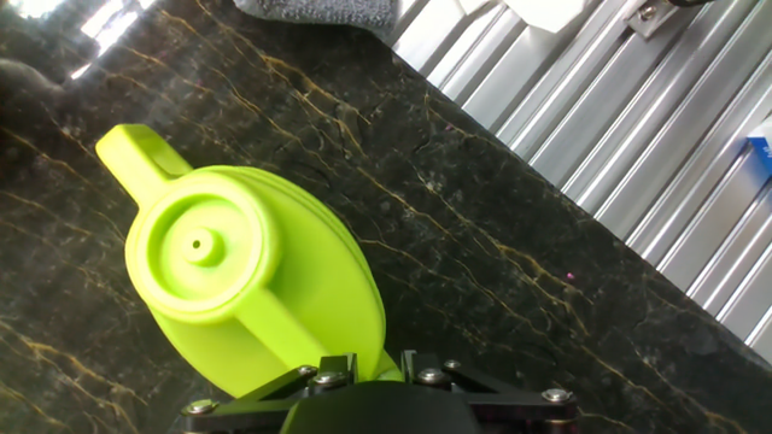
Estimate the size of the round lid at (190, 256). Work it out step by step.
Actual span ≈ 7.8 cm
Endpoints: (143, 298), (256, 199)
Span in the image = √((256 - 143)² + (298 - 199)²) = 150 px
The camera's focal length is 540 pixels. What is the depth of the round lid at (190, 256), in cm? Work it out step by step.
Distance = focal length × actual span / span in the image = 540 × 7.8 / 150 = 28.1 cm
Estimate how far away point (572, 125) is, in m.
0.493
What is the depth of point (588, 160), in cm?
49.6
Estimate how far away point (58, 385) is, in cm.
43.6
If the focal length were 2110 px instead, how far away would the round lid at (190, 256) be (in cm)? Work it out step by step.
Distance = focal length × actual span / span in the image = 2110 × 7.8 / 150 = 109.7 cm
